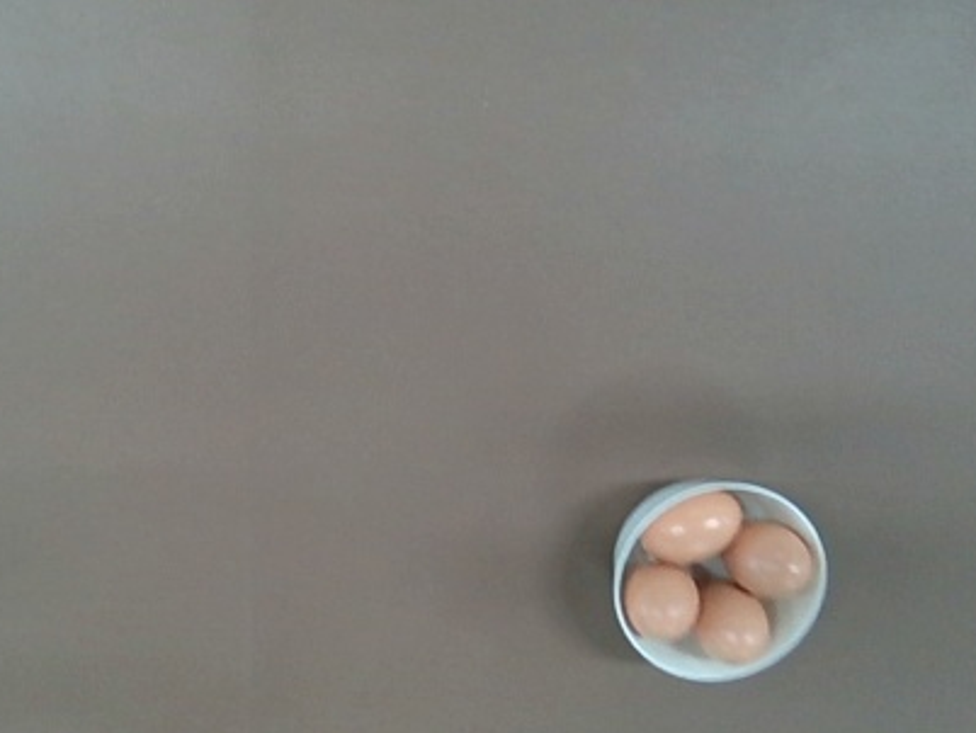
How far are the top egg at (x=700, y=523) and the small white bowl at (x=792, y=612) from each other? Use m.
The distance separating the top egg at (x=700, y=523) and the small white bowl at (x=792, y=612) is roughly 0.078 m.
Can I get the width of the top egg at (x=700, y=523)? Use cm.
The estimated width of the top egg at (x=700, y=523) is 3.5 cm.
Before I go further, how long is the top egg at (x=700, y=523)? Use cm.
Taking its longest dimension, the top egg at (x=700, y=523) measures about 5.6 cm.
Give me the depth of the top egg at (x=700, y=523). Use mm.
The camera sees the top egg at (x=700, y=523) at a depth of 520 mm.
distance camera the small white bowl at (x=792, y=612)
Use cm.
In this image, the depth of the small white bowl at (x=792, y=612) is roughly 53.1 cm.
